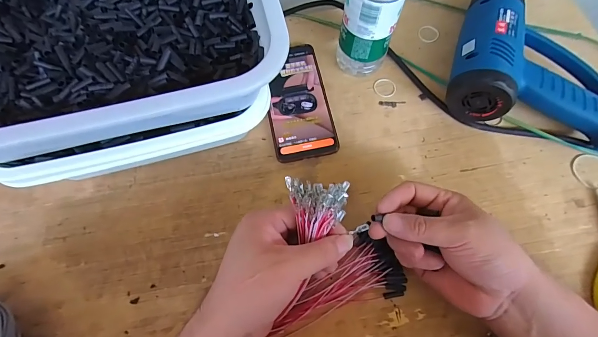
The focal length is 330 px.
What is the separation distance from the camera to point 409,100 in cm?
42.5

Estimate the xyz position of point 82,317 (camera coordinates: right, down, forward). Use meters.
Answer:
(-0.223, 0.154, 0.335)

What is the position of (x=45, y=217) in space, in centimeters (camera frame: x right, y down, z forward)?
(-29.2, 5.7, 37.4)

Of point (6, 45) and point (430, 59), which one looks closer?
point (6, 45)

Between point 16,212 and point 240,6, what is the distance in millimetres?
345

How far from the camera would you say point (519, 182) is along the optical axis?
377 millimetres

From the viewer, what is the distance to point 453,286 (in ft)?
0.935

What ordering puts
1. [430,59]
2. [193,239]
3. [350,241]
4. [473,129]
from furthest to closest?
[430,59]
[473,129]
[193,239]
[350,241]

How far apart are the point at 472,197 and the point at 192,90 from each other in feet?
1.065

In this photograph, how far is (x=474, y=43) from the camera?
0.371 m

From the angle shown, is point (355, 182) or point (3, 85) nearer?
point (3, 85)

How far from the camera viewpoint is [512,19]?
375mm

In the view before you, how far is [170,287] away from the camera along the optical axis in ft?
1.130

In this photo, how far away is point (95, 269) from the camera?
1.148ft

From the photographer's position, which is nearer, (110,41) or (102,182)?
(110,41)

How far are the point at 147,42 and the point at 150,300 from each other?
0.844 feet

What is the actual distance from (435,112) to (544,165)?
5.43 inches

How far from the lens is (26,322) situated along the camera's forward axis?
0.334 metres

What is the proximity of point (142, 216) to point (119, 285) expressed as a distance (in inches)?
2.95

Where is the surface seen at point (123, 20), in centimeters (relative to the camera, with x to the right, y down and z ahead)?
(-16.2, -13.8, 30.2)

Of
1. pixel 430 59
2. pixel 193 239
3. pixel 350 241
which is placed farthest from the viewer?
pixel 430 59

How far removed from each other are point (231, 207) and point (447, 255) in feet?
0.756

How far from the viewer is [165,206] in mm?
377
